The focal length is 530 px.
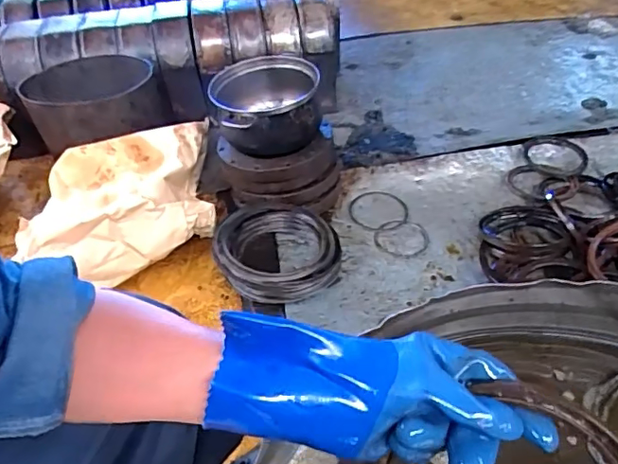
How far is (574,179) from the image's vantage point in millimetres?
1157

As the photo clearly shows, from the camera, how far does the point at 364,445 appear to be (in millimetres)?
335

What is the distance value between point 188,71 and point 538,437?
3.984 feet

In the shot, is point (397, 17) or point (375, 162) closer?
point (375, 162)

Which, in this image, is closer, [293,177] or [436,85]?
[293,177]

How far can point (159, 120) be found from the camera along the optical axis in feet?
3.683

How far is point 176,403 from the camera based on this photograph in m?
0.337

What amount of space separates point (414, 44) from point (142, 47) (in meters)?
0.912

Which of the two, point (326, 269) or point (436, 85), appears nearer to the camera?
point (326, 269)

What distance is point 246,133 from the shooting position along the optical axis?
38.94 inches

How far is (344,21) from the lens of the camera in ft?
6.550

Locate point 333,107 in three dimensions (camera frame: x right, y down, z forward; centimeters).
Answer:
(6.8, -33.8, 142.7)

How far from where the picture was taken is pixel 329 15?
1.349 m

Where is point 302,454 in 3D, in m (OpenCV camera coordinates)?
(-0.006, 0.200, 0.475)

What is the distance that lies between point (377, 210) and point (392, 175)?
0.104m

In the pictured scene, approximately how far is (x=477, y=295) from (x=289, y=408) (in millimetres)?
256

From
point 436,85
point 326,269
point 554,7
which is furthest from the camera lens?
point 554,7

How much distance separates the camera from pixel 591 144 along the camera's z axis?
1.288m

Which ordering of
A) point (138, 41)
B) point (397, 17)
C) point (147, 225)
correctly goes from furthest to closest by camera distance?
point (397, 17) → point (138, 41) → point (147, 225)

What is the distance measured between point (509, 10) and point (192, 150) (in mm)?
1867

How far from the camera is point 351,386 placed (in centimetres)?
32.8

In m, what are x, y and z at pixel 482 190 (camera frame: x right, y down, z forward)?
(0.395, -0.094, 1.177)

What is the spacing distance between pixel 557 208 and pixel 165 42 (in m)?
1.009
